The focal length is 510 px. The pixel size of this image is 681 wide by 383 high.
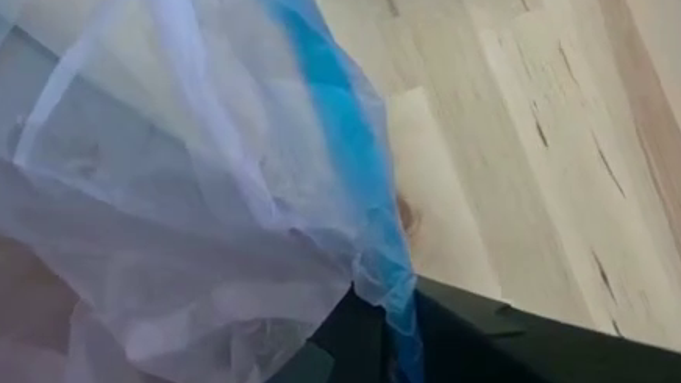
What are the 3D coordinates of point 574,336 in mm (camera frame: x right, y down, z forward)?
(30, 19, 65)

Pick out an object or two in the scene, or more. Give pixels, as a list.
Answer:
- blue rim strip (374, 261)

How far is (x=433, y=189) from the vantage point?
0.316 meters

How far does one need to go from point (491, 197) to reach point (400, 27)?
0.122 meters

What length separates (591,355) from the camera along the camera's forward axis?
0.058 metres

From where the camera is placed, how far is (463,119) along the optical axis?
31.7cm

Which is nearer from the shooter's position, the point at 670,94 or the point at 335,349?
the point at 335,349

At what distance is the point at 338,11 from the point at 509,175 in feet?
0.496

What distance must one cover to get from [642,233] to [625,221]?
12 mm

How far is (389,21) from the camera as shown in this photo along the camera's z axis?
32.5cm

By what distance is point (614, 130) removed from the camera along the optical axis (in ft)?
1.008

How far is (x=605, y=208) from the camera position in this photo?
0.305 metres

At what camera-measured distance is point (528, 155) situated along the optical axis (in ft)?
1.023

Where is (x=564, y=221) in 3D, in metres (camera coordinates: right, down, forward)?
(0.137, 0.018, 0.307)

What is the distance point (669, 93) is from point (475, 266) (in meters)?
0.156

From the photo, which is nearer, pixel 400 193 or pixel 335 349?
pixel 335 349

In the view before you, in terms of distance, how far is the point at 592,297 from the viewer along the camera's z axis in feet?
0.993
